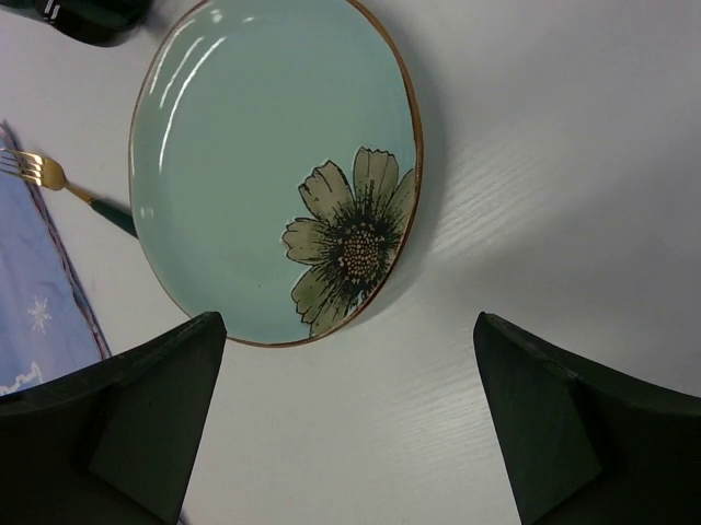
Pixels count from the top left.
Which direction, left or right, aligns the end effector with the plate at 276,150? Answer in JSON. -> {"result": "left"}
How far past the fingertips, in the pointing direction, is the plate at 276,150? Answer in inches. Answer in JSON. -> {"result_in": 5.2}
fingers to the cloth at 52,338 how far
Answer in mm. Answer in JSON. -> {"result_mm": 349}
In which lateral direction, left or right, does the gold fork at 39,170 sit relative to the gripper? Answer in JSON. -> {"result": "left"}
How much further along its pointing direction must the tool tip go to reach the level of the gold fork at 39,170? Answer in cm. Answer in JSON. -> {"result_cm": 20.6}
